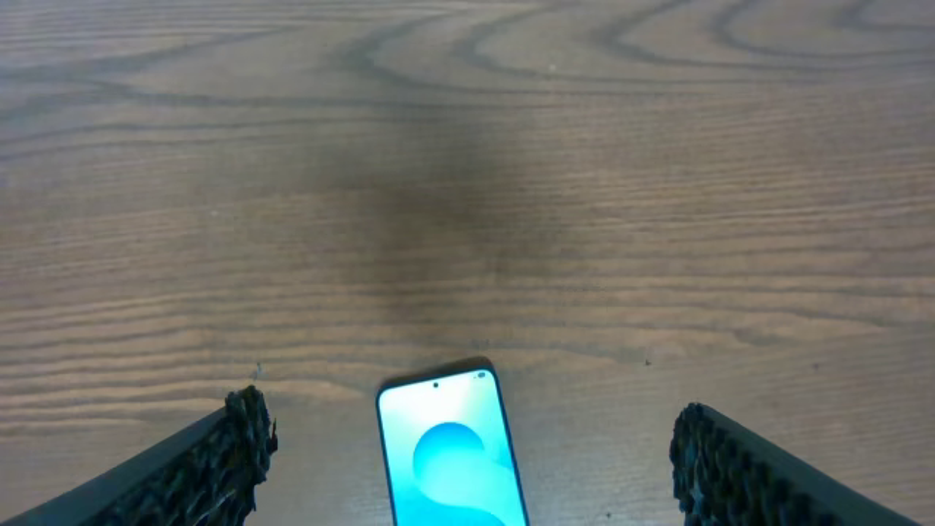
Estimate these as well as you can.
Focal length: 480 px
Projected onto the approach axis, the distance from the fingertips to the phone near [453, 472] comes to 5 inches.
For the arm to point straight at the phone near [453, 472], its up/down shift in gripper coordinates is 6 inches down.
